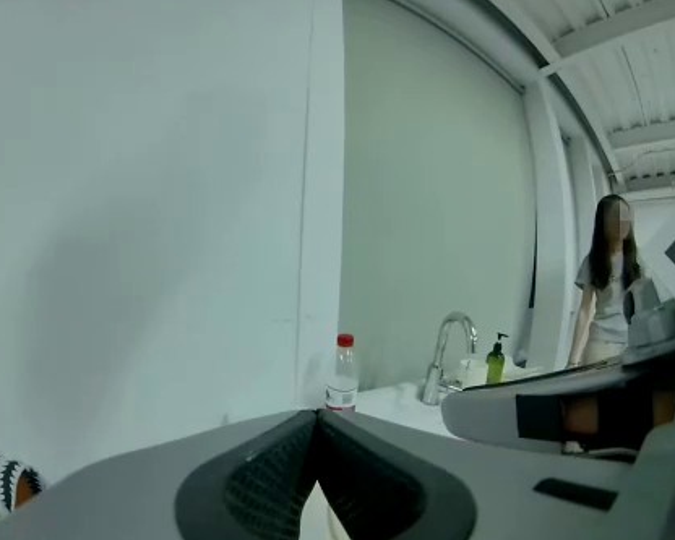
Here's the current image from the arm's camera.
* **measured distance the point at <218, 341> to the point at <481, 127> (cm):** 171.0
* **the point at <325, 193> depth estimate (cm):** 56.5
* **farthest of the point at <510, 197> and the point at <150, 282>:** point at <510, 197>
